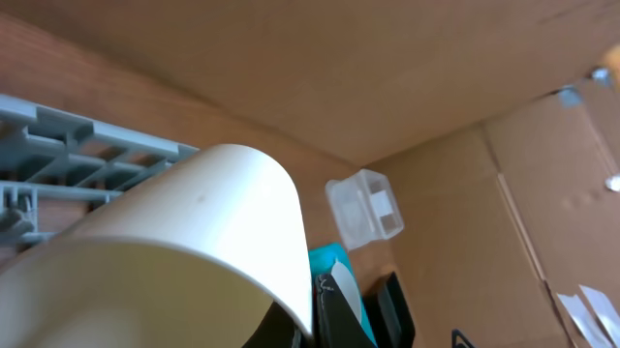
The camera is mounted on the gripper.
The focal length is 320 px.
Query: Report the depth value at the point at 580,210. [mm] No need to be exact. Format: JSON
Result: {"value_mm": 1001}
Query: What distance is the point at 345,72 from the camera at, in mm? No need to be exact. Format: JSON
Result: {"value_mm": 522}
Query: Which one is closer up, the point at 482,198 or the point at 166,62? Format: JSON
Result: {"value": "point at 166,62"}
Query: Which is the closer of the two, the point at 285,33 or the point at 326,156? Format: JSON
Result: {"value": "point at 285,33"}
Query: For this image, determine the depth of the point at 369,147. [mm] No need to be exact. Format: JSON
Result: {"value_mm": 1032}
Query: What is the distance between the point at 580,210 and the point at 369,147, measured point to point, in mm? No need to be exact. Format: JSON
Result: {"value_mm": 707}
